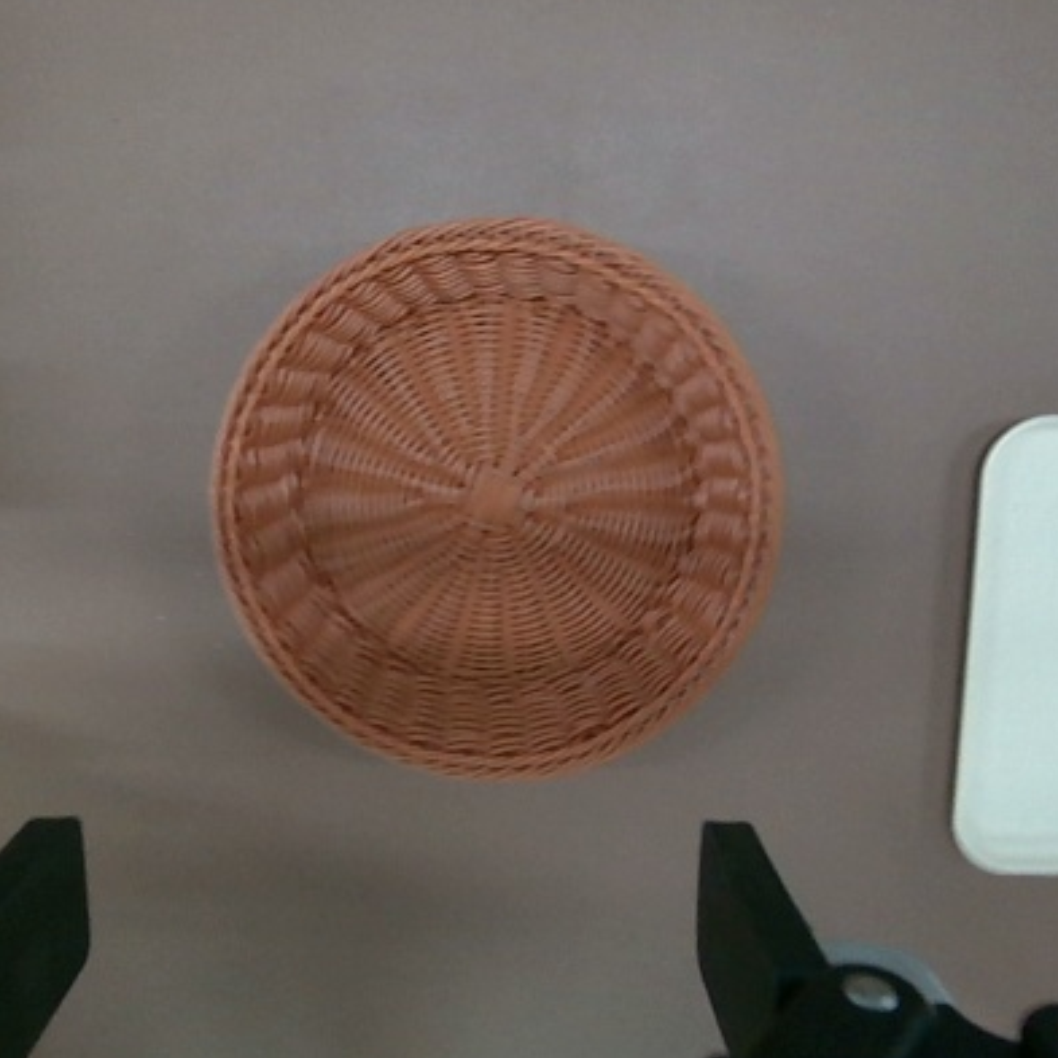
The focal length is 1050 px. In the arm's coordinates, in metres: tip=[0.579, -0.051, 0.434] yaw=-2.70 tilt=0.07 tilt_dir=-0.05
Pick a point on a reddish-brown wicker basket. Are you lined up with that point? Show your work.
Reddish-brown wicker basket: at (499, 475)
Going straight down, the gripper lands at: (496, 493)
Error right in the image ≈ 0.002 m
Error up in the image ≈ 0.010 m
Image right, in the arm's axes = (cos(yaw), sin(yaw)) = (cos(-2.70), sin(-2.70)) = (-0.904, -0.427)
Image up, in the arm's axes = (-sin(yaw), cos(yaw)) = (0.427, -0.904)
Move = error right × image right + error up × image up = 0.002 × (-0.904, -0.427) + 0.010 × (0.427, -0.904) = (0.002, -0.010) m
New position = tip + move = (0.579, -0.051) + (0.002, -0.010) = (0.581, -0.061) m
Length of the move = √(0.002² + (-0.010)²) = 0.010 m
Lined up (within 0.02 m)? 0.010 < 0.02, so yes
